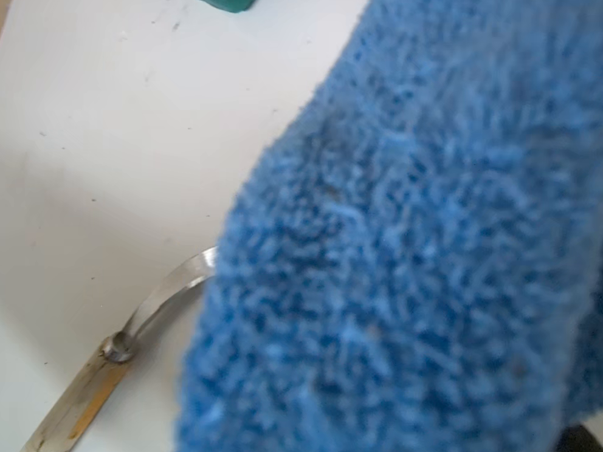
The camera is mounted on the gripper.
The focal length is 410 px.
How far is pixel x=106, y=56 from me, looking through this camera?
(A) 102.6 inches (B) 15.0 inches (C) 54.1 inches (D) 28.5 inches
(B)
What's the distance from my viewpoint to pixel x=88, y=370?
(A) 11.5 inches (B) 17.3 inches
(A)
Depth to pixel x=169, y=162, please.
(A) 26.1 inches (B) 11.9 inches (C) 8.1 inches (D) 17.7 inches
(B)
Please estimate how far pixel x=106, y=56 lies from pixel x=93, y=92.
(A) 1.2 inches (B) 2.6 inches
(A)
For this image, determine the depth of pixel x=93, y=92.
(A) 10.8 inches (B) 21.4 inches (C) 15.2 inches
(C)
In this picture, how far from the camera is pixel x=142, y=285?
(A) 12.0 inches (B) 47.0 inches (C) 23.7 inches
(A)
So how far away from us is pixel x=217, y=93 in this picture?
(A) 22.0 inches (B) 2.8 inches (C) 11.1 inches (D) 5.6 inches
(C)
From the camera, how far is pixel x=34, y=437?
(A) 12.4 inches (B) 8.5 inches
(A)
